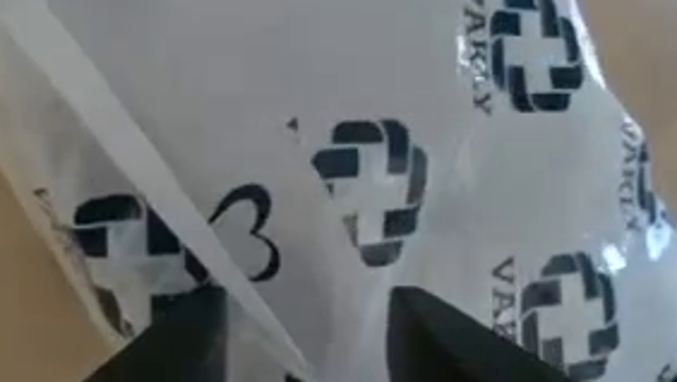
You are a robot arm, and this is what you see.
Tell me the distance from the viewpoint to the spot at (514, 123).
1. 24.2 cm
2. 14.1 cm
2
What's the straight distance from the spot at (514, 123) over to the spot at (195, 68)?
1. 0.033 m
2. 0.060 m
2
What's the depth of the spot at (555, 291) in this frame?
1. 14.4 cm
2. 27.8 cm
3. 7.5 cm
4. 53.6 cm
1
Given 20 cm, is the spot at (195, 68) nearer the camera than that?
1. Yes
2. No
1
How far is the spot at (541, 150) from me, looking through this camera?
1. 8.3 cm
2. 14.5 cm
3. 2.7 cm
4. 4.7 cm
2
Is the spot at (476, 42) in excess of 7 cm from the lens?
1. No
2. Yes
2
